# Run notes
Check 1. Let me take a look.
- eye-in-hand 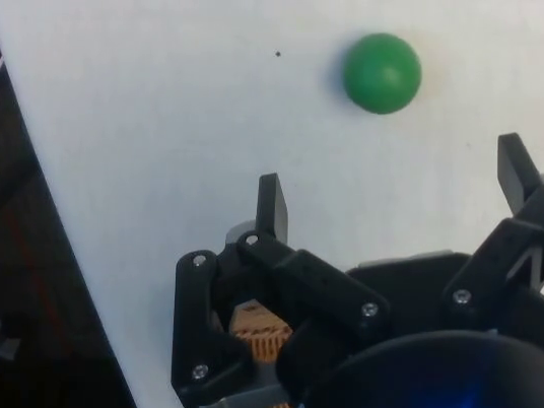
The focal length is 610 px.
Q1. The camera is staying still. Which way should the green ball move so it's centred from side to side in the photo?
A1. Left

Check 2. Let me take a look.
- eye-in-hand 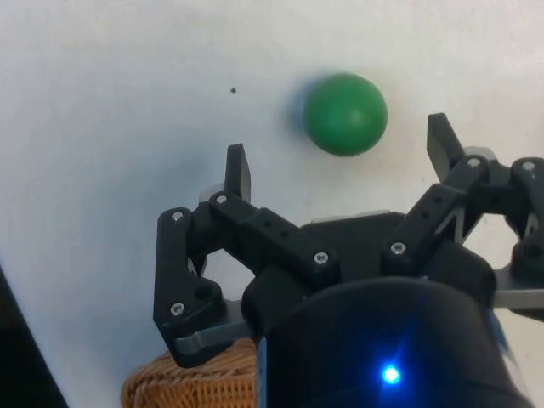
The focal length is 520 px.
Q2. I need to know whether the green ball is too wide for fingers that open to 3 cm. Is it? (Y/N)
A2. Y

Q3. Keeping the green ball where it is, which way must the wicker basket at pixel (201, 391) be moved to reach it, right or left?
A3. Right

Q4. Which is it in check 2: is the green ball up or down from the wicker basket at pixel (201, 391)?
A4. Up

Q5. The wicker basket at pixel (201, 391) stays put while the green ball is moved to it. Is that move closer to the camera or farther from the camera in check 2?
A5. Farther

